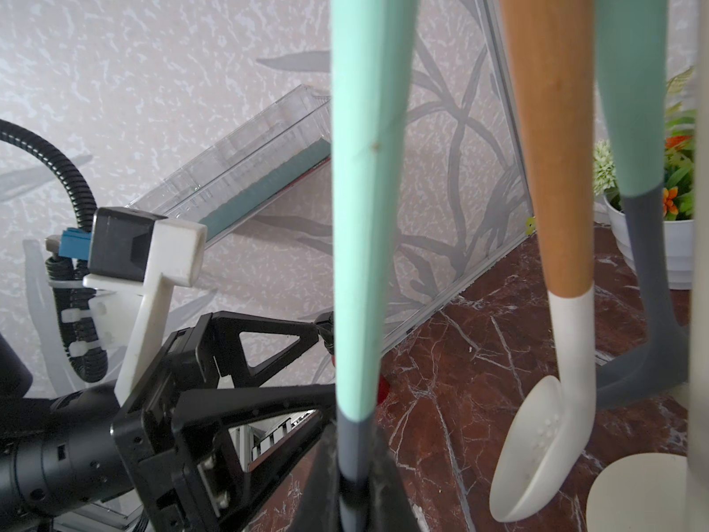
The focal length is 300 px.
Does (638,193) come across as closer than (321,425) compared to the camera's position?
Yes

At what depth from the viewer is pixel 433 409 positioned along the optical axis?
0.418 meters

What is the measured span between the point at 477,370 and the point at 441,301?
0.499 feet

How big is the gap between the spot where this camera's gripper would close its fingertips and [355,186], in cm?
8.0

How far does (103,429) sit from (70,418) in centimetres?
2.2

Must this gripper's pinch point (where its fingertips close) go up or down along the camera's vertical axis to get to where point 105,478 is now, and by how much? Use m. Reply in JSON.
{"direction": "down", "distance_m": 0.049}

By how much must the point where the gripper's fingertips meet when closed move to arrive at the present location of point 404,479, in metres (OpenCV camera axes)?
(0.063, 0.199, 0.280)

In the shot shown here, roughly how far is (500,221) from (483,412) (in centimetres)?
37.3

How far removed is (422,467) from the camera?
1.230ft

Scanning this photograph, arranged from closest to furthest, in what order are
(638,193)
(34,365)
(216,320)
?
(638,193) < (216,320) < (34,365)

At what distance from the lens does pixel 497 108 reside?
1.719 ft

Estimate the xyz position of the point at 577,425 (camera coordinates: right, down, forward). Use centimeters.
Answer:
(12.2, 8.2, 16.5)

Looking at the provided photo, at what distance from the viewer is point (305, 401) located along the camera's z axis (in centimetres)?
15.0

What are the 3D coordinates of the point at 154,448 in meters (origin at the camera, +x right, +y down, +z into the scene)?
(-0.088, 0.075, 0.130)

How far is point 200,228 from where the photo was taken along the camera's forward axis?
0.519 ft

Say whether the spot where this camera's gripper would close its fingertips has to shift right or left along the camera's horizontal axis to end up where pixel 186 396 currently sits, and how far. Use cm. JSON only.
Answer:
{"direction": "left", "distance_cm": 7.6}

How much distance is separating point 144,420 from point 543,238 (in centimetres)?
17.7

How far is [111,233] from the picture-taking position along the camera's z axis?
0.477 ft

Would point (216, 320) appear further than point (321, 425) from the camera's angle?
Yes

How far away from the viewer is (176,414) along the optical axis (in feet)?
0.412

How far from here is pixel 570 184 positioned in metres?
0.090

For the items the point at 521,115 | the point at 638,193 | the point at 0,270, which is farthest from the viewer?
the point at 0,270

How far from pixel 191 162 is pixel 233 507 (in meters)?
0.391

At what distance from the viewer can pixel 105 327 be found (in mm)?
153

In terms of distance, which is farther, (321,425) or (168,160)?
(168,160)

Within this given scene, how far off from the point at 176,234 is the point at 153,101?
0.321m

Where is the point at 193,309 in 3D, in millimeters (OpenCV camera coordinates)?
(-262, 66, 481)
